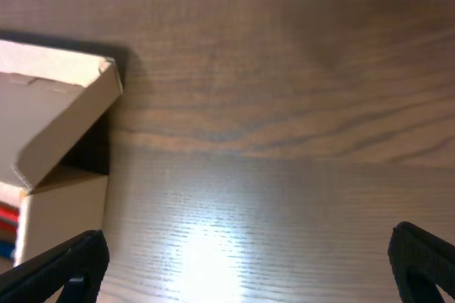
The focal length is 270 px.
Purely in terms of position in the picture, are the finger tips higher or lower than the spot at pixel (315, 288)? Higher
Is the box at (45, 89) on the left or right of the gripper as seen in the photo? Left
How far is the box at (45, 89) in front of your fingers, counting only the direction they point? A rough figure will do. 0.24 m
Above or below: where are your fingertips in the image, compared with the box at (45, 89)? Below
